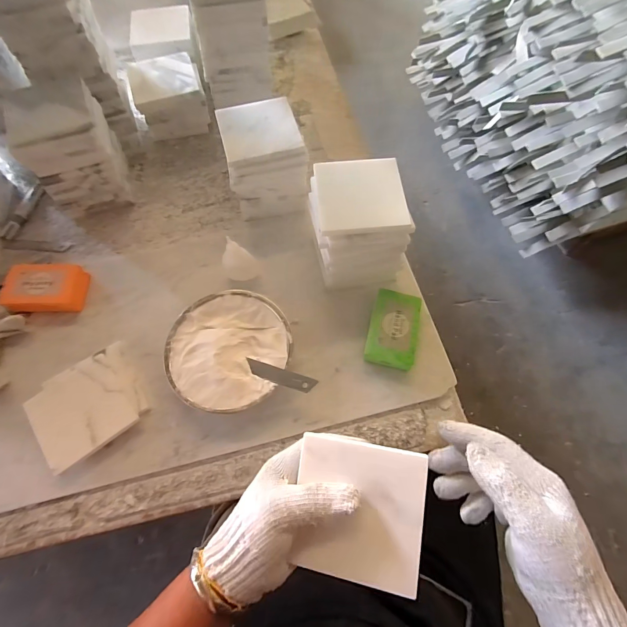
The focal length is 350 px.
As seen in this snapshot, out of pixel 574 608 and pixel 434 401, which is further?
pixel 434 401

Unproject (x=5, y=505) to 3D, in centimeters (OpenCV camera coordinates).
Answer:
(-34.8, 21.6, 39.2)

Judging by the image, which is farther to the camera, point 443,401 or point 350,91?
point 350,91

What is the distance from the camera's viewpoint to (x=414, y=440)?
42.1 centimetres

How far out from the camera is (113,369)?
437mm

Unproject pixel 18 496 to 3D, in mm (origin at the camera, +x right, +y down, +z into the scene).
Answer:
(-336, 208, 395)

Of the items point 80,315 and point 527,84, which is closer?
point 80,315

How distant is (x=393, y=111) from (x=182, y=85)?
5.654ft

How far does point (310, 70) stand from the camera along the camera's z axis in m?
0.698

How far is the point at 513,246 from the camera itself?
1.382 m

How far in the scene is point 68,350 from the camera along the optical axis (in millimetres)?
457

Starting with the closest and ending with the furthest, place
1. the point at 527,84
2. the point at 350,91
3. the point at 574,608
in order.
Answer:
1. the point at 574,608
2. the point at 527,84
3. the point at 350,91

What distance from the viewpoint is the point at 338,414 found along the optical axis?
0.430 m

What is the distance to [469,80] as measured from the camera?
1.410m

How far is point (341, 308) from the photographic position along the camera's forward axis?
47.9 cm

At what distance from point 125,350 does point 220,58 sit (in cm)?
45.1

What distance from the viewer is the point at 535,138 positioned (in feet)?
3.940

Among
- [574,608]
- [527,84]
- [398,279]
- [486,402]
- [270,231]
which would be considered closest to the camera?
[574,608]

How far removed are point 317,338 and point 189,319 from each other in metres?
0.166

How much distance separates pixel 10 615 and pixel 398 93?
2.679 m

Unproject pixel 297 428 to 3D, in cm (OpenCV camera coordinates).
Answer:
(-1.9, 13.8, 41.6)

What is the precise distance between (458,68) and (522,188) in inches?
23.48

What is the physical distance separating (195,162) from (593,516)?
1.715 meters
